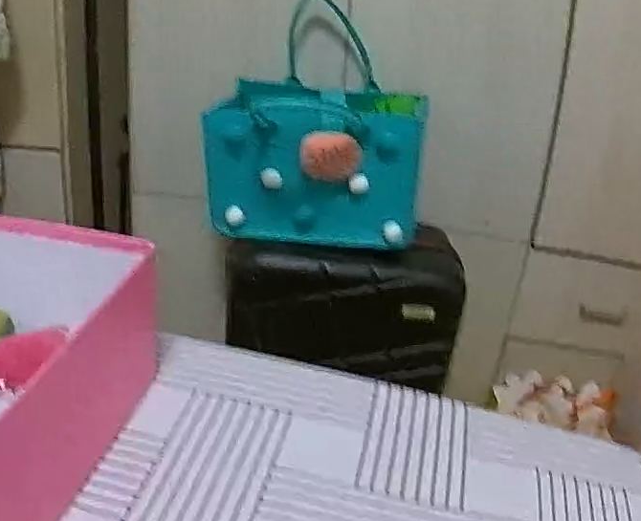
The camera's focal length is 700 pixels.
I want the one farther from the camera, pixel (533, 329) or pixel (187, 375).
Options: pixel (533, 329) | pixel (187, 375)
pixel (533, 329)
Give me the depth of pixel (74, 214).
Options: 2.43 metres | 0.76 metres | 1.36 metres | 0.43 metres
1.36 metres
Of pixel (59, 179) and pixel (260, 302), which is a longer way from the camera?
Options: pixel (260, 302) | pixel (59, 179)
pixel (59, 179)
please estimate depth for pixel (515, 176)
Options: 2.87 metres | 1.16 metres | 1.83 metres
1.16 metres
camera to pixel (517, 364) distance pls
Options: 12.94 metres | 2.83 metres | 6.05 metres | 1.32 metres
1.32 metres
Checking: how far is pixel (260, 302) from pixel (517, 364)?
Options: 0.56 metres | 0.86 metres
0.56 metres
